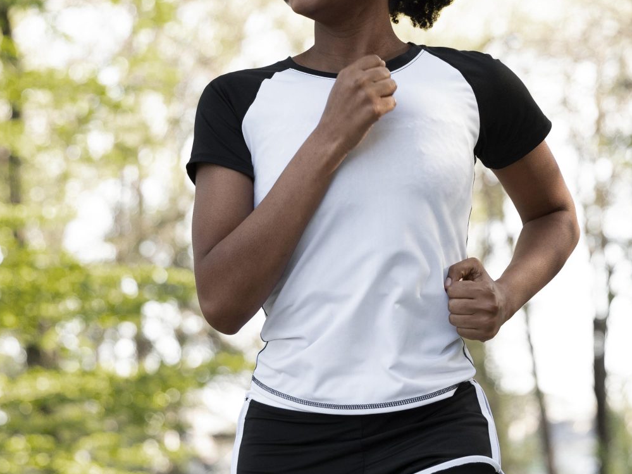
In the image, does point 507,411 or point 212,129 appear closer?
point 212,129

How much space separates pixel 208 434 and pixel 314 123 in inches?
882

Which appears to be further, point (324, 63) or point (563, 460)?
point (563, 460)

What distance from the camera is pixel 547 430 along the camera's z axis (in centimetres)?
3130

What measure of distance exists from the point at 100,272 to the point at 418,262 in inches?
336

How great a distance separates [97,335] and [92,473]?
337 inches

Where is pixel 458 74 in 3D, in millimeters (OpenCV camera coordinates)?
(246, -280, 2821)

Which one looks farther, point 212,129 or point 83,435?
point 83,435

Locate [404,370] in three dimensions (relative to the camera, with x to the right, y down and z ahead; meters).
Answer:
(0.14, 0.21, 2.61)

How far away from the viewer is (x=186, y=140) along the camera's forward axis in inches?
809

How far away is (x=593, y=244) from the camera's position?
2683cm

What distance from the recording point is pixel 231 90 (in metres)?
2.78

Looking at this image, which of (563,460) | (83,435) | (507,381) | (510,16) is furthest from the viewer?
(563,460)

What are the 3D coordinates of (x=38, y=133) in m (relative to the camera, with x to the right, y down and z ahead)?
(-2.29, -0.85, 13.53)

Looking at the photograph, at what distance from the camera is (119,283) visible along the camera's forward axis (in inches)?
441

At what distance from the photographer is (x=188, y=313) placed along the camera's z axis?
70.6 ft

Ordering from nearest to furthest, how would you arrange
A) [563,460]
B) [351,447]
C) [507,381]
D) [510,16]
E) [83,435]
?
[351,447] < [83,435] < [510,16] < [507,381] < [563,460]

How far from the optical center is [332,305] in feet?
8.62

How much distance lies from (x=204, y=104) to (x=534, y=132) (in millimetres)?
611

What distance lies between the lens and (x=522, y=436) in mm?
39570

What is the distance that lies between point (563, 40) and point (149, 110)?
34.6 ft

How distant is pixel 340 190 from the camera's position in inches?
104

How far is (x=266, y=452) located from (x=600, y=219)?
25007 millimetres
